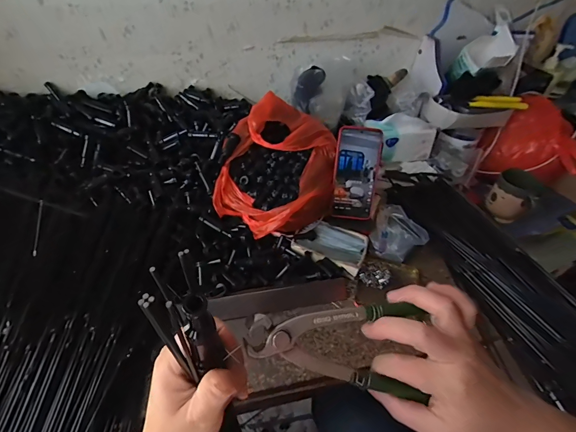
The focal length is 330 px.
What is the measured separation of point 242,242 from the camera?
1.939ft

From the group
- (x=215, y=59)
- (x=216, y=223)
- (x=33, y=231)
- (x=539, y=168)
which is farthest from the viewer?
(x=539, y=168)

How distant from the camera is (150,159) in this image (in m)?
0.668

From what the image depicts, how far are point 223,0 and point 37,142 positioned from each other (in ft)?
1.602

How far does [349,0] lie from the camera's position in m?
0.789

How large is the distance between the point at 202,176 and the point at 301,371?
0.374 m

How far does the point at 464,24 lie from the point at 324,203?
676 millimetres

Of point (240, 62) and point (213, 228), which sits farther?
point (240, 62)

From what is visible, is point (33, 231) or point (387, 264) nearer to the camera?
point (33, 231)

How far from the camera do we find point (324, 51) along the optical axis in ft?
2.775

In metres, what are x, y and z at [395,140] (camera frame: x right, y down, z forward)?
(0.249, -0.177, 0.810)

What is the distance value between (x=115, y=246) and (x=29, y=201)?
0.461 ft

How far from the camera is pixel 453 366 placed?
247mm

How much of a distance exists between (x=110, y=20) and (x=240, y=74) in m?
0.301

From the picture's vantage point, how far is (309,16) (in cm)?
78.7

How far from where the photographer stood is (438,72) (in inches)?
34.68

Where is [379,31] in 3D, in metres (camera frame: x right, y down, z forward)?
(0.224, -0.461, 0.856)

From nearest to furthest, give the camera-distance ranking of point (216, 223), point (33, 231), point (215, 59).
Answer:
point (33, 231), point (216, 223), point (215, 59)

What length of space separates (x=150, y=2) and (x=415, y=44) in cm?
65.9

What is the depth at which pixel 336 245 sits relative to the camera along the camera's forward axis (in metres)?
0.637

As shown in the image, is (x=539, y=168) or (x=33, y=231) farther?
(x=539, y=168)

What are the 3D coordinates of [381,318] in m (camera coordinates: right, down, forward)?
(0.071, 0.079, 0.266)

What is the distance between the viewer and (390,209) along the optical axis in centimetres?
69.9
